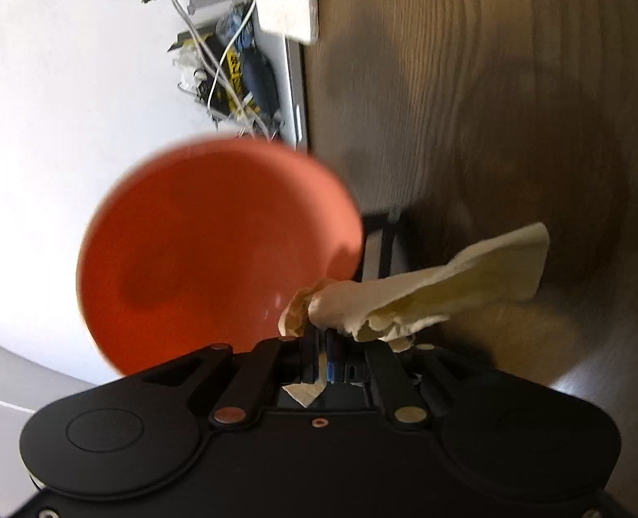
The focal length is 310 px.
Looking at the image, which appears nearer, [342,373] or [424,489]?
[424,489]

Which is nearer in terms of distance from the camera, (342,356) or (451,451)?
(451,451)

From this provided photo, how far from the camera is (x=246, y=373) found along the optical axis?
0.247ft

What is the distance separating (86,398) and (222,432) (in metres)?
0.04

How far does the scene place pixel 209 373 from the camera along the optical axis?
0.07 m

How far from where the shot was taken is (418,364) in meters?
0.08

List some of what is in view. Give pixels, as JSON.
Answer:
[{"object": "bowl", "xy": [213, 257]}, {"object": "worktop", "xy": [504, 118]}, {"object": "cloth", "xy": [422, 290]}]

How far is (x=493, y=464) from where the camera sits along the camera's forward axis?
3.8 cm

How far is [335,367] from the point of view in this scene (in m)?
0.10

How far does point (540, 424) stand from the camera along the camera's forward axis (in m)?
0.04

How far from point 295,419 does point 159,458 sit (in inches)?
1.12

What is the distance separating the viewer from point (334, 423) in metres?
0.06

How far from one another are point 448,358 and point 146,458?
8.1cm

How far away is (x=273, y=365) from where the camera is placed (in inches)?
3.22

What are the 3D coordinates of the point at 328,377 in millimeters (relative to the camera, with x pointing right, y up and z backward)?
(3, -40, -98)

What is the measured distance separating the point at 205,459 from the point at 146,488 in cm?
1.3

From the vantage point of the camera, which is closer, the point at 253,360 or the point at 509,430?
the point at 509,430

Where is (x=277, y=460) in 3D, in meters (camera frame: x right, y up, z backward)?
(-0.007, -0.034, -0.044)
